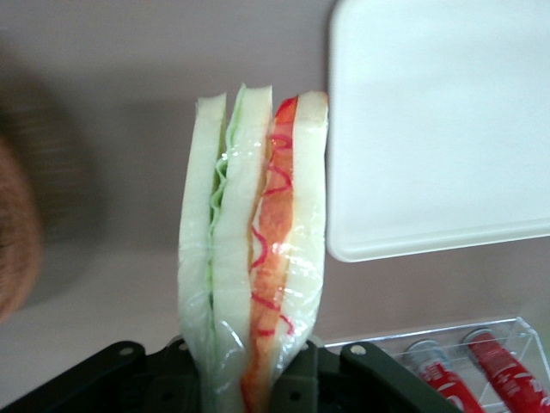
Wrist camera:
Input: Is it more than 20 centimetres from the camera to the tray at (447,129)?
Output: yep
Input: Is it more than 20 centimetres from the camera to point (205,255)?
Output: nope
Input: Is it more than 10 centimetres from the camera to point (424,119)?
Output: yep
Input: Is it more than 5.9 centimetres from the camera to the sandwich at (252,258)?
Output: yep
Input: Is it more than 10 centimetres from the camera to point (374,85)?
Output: yep
